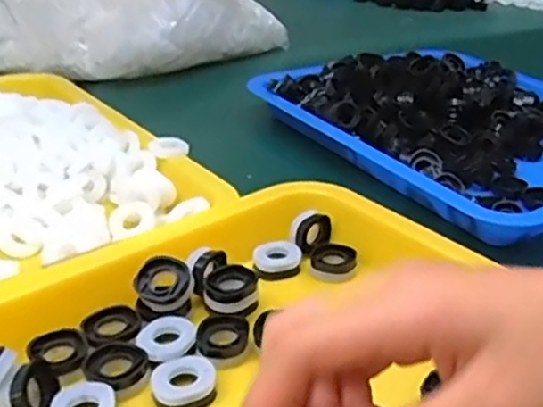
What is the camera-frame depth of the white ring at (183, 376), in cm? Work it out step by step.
Edges: (149, 381), (216, 381)
Real size across the line of sight ≈ 2.9 cm
Size in pixels = 216 - 149 = 67 px
Focal length ≈ 660 px
Depth = focal length · real size / size in pixels = 660 · 2.9 / 67 = 28.6 cm
